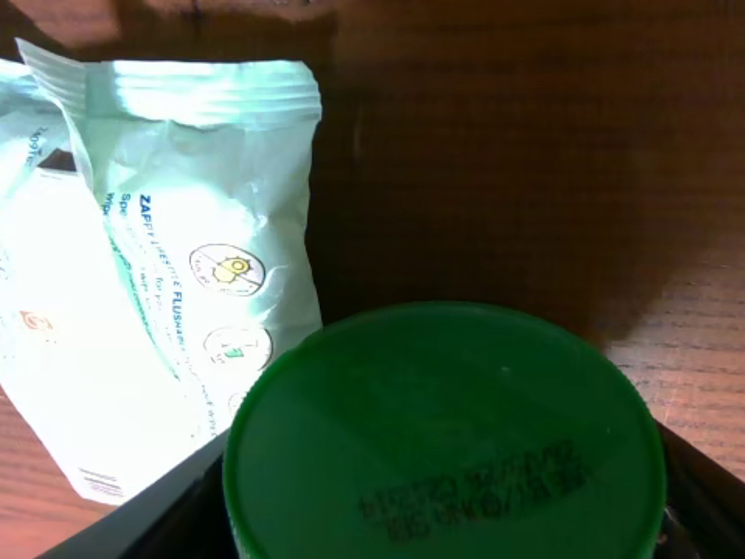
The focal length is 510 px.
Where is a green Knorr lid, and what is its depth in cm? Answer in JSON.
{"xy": [446, 434], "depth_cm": 7.0}
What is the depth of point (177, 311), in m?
0.092
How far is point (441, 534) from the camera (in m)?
0.061
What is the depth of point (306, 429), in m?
0.071
